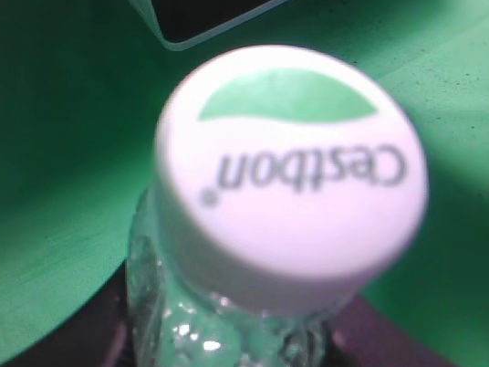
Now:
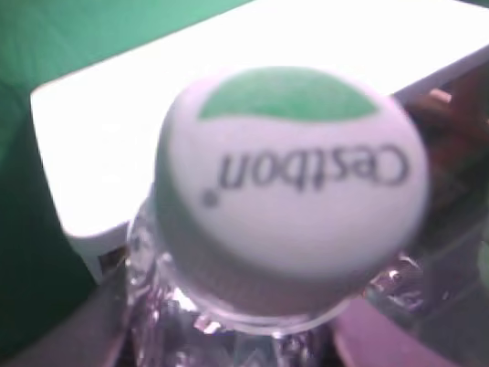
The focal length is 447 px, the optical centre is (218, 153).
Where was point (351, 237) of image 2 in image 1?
moved
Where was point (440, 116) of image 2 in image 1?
out of view
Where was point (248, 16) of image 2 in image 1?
out of view
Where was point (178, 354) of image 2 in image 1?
moved
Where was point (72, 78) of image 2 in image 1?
out of view
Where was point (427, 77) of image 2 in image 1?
out of view
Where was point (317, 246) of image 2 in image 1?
moved
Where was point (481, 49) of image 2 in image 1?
out of view
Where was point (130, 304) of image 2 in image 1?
on the gripper
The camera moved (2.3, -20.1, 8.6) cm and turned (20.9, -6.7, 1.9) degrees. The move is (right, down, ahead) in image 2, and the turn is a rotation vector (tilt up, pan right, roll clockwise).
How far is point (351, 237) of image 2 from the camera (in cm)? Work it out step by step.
Match in image 1: it moved, so can't triangulate
Estimated depth ~ 5.3 cm
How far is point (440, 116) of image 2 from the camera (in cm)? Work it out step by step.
Match in image 1: out of view, so can't triangulate
Estimated depth ~ 38.1 cm
